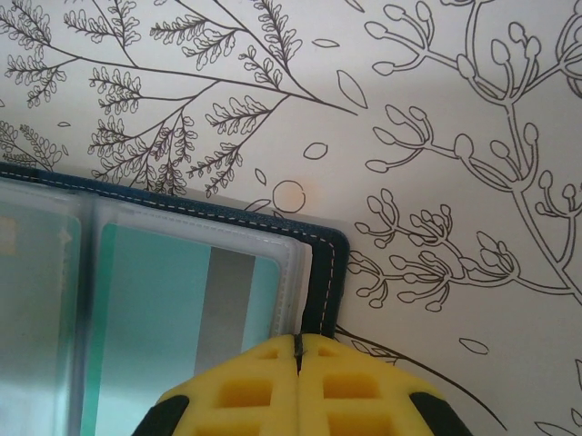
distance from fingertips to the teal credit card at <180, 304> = 3.5 cm.
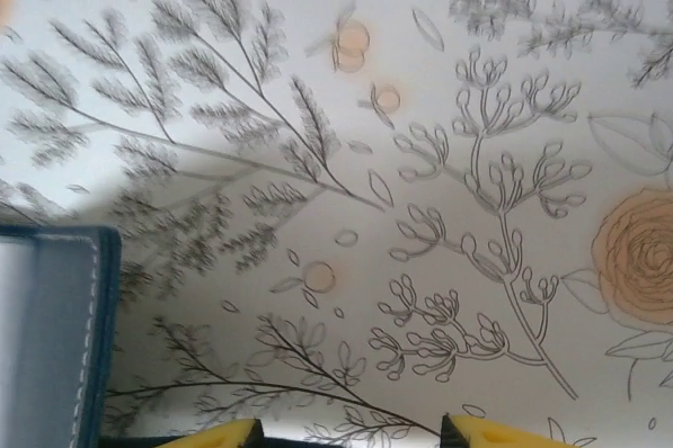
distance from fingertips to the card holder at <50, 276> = 8.9 cm.
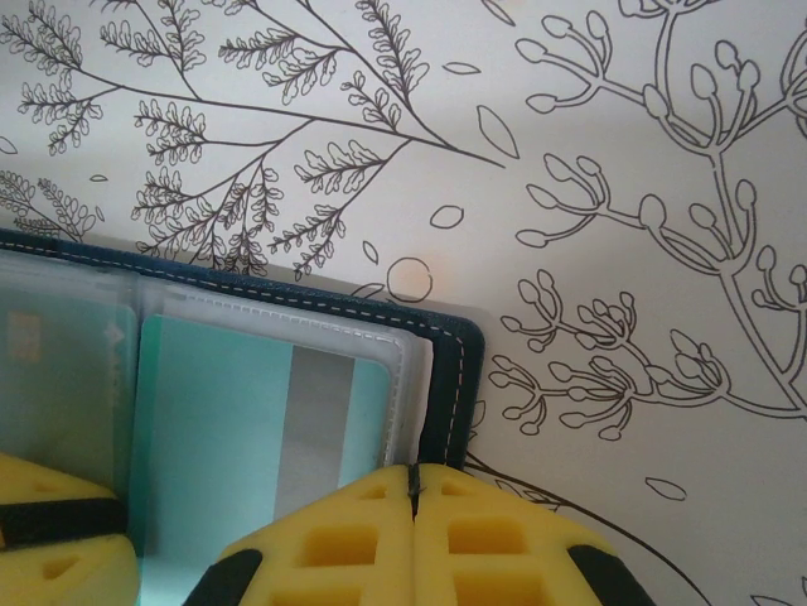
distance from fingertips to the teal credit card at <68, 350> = 8.0 cm.
